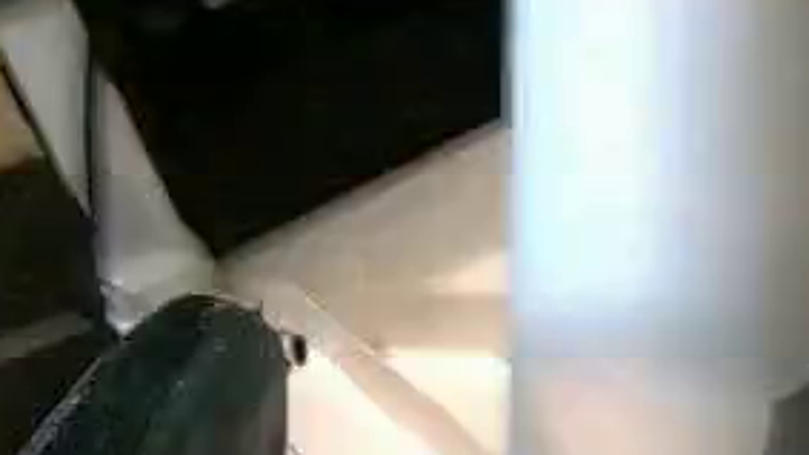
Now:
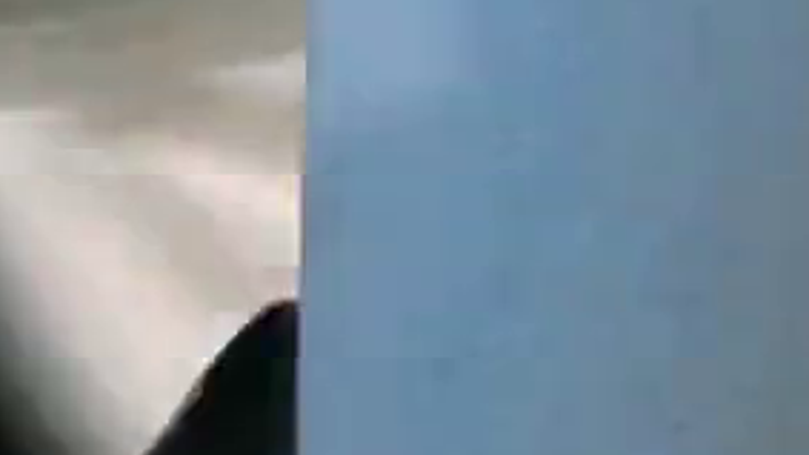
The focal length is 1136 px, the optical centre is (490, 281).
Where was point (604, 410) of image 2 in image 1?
out of view
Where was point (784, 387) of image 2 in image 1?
out of view
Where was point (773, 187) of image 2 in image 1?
out of view
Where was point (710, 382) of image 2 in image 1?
out of view
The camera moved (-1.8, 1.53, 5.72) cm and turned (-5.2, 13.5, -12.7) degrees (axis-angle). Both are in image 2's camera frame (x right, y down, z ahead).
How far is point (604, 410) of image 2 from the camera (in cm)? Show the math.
Match in image 1: out of view, so can't triangulate
Estimated depth ≈ 5.8 cm
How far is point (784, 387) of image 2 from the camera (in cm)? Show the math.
Match in image 1: out of view, so can't triangulate
Estimated depth ≈ 5.8 cm
